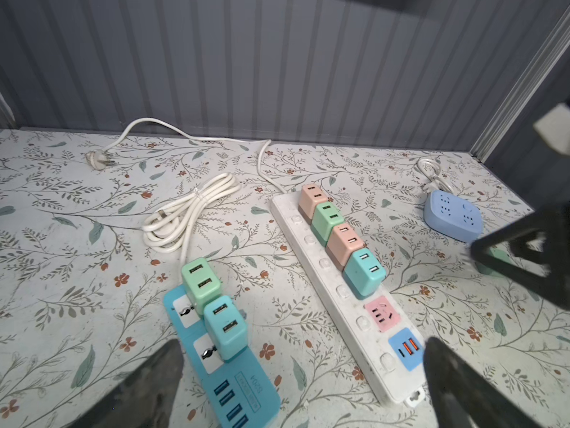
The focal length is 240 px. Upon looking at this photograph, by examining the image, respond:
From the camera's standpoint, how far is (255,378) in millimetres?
230

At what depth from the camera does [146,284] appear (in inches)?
12.40

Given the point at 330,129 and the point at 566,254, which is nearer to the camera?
the point at 566,254

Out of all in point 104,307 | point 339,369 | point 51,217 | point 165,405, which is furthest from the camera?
point 51,217

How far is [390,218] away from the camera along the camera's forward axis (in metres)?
0.454

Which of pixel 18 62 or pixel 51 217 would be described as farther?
pixel 18 62

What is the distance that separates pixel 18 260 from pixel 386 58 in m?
0.710

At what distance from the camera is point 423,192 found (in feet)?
1.732

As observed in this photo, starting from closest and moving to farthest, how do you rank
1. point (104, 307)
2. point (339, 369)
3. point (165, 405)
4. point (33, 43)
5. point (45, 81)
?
point (165, 405), point (339, 369), point (104, 307), point (33, 43), point (45, 81)

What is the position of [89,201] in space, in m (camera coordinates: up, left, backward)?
(0.019, 0.299, -0.398)

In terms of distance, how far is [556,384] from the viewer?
10.86 inches

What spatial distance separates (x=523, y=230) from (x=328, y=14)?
0.493 metres

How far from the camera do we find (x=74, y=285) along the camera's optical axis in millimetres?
306

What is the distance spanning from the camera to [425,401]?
0.834 feet

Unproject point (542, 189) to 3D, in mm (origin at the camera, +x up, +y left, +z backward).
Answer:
(60, -672, -582)

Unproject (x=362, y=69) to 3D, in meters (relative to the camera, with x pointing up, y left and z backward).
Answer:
(0.311, -0.181, -0.547)

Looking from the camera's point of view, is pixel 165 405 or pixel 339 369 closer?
pixel 165 405

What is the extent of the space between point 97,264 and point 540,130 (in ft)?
1.580

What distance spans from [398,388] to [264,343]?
146mm

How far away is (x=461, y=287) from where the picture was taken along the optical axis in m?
0.362

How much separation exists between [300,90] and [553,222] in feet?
1.682

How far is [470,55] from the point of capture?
0.553 meters

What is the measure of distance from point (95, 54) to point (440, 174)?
2.539 ft
